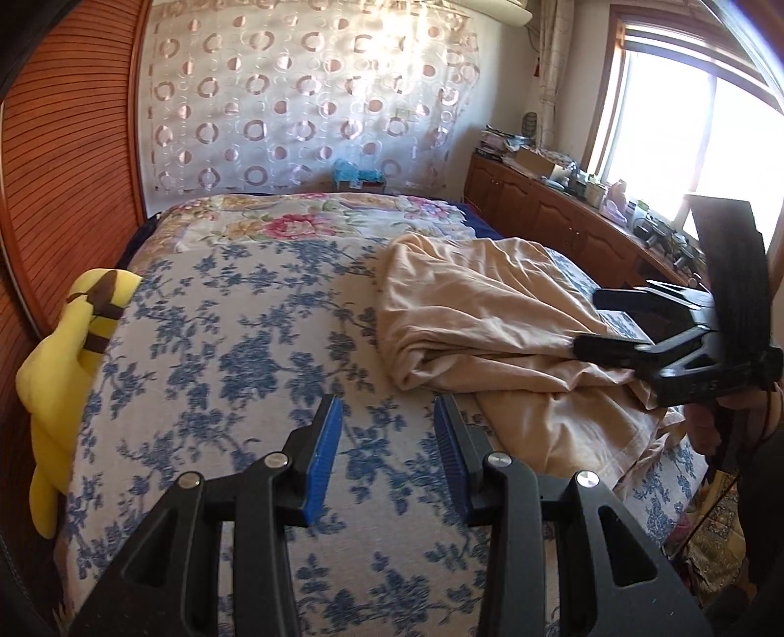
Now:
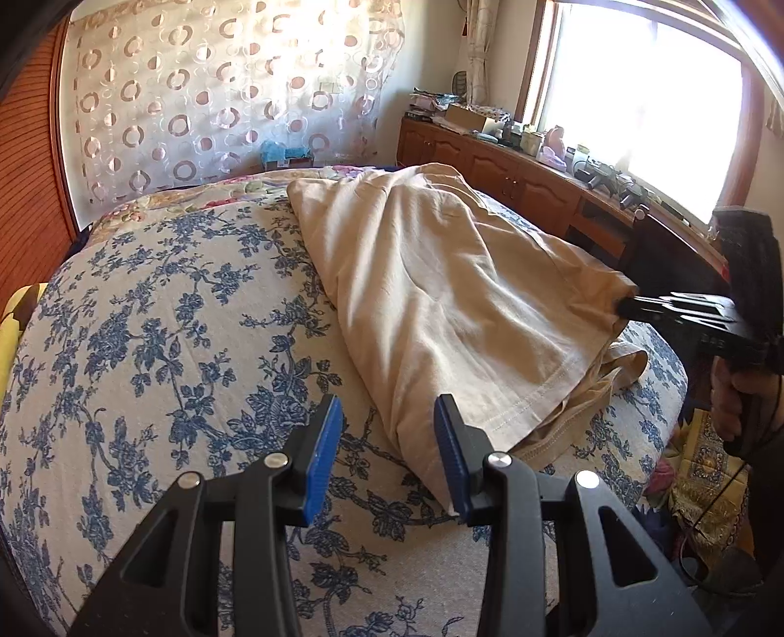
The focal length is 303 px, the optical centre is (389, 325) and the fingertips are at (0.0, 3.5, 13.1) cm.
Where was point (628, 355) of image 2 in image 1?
[676, 423]
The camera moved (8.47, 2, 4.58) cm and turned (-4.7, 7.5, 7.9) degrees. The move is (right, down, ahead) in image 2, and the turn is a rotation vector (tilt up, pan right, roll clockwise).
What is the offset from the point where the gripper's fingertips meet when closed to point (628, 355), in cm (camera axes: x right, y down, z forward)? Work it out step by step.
In image 1: (676, 423)
Lens distortion: too large to triangulate
Depth ≈ 19.6 cm
Right of the camera ≈ 20.2 cm
Down from the camera ≈ 2.5 cm
From the fingertips = (right, down, depth) − fingertips = (20.2, 2.5, 19.6) − (0.0, 3.5, 13.1) = (20.2, -1.0, 6.5) cm
Would closing now pinch that exact spot? no
